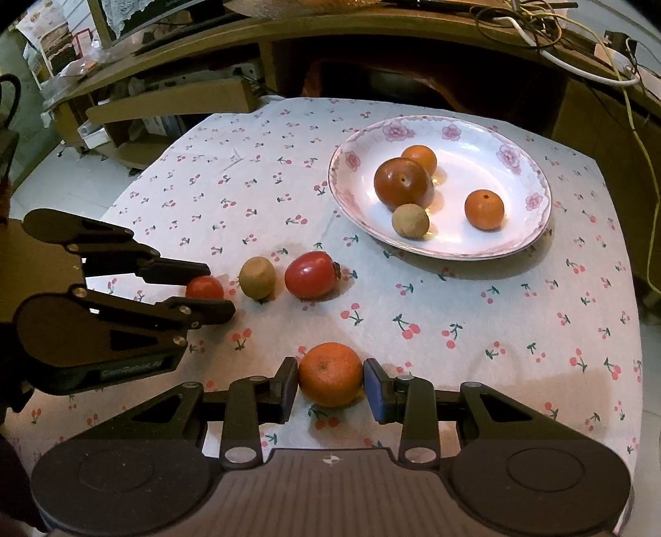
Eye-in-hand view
Estimate how far from the lens pixel (x=375, y=467) is.
(A) 53 mm (B) 31 mm
(A) 53 mm
If I'm looking through this camera, how far away is pixel (x=403, y=225)?
(A) 107 mm (B) 202 mm (C) 30 mm (D) 56 mm
(B) 202 mm
Given pixel (x=299, y=235) and pixel (x=499, y=323), return the one closer to the camera.
(A) pixel (x=299, y=235) (B) pixel (x=499, y=323)
(B) pixel (x=499, y=323)
From the camera's point of view, which is nearer: pixel (x=495, y=395) or pixel (x=532, y=293)?
(A) pixel (x=495, y=395) (B) pixel (x=532, y=293)
(A) pixel (x=495, y=395)
How far into the scene is pixel (x=412, y=264), counting from the camera?
(A) 573 mm (B) 347 mm (C) 209 mm (D) 949 mm
(C) 209 mm
